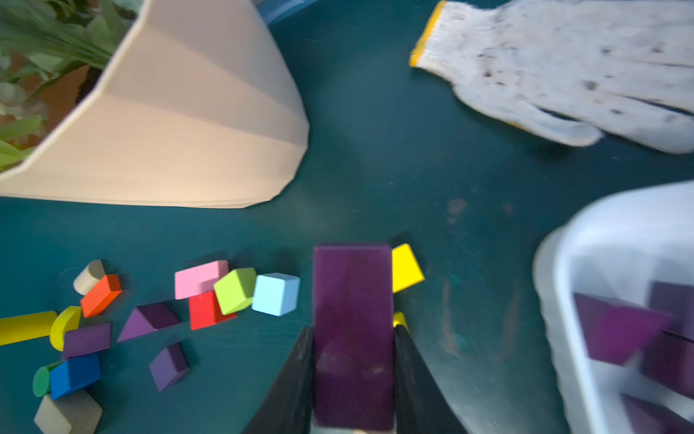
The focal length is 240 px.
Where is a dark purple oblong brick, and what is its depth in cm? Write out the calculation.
Location: (352, 268)
Opposite edges: (314, 337), (393, 337)
Size in pixels = 393 - 314 = 79 px
True size: about 2.7 cm
Distance = focal length * true size / size in pixels = 240 * 2.7 / 79 = 8.2 cm
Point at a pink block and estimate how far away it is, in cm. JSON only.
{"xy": [196, 279], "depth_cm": 26.9}
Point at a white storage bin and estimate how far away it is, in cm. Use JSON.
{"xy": [625, 245], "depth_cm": 17.8}
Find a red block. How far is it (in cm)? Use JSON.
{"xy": [203, 305], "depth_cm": 24.3}
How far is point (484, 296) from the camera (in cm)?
20.2
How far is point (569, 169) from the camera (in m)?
0.202
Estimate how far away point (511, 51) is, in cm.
22.4
